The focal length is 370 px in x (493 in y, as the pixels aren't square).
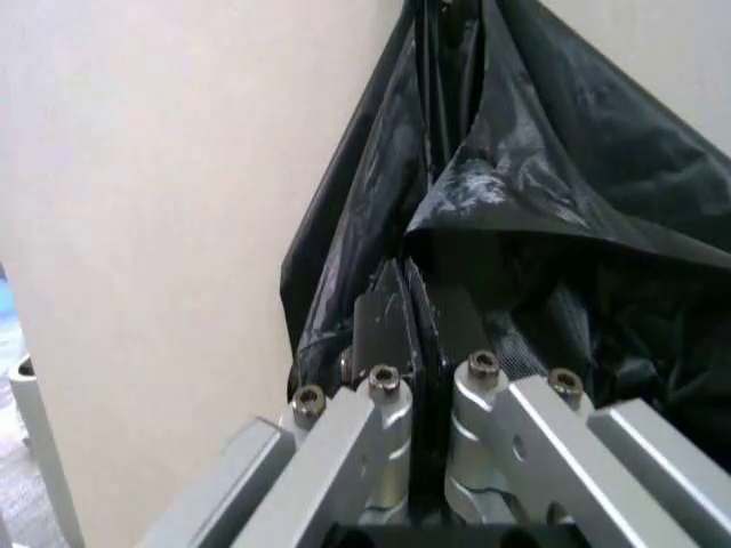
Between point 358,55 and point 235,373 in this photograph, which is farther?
point 235,373

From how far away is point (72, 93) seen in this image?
31.8 centimetres

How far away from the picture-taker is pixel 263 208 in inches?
11.00

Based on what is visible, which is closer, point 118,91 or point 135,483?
point 118,91

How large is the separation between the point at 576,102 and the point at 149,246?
0.33 meters

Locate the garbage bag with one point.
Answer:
(501,195)

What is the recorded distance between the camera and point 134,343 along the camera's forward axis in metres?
0.35

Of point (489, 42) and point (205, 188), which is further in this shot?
point (205, 188)

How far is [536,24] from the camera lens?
0.18 metres

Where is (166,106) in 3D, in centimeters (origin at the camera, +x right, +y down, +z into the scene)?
(-15.3, -9.9, 28.9)

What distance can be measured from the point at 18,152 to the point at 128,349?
7.16 inches

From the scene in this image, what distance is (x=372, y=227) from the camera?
163mm

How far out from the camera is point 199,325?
0.32 meters

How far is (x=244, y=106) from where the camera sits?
0.878ft

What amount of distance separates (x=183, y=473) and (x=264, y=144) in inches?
10.19

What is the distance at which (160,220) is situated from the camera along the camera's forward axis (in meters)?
0.31

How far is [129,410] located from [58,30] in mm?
265

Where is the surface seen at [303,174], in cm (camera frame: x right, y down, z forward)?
(-4.2, -5.4, 26.5)
